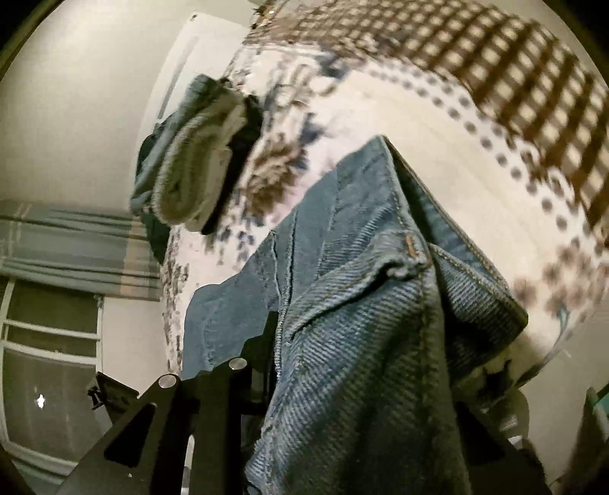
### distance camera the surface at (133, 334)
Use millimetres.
1459mm

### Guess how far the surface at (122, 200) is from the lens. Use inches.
71.7in

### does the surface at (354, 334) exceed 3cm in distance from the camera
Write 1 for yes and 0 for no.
1

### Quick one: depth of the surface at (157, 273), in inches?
72.8in

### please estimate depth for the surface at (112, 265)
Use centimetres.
155.9cm

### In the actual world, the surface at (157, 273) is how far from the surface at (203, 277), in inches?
65.0in

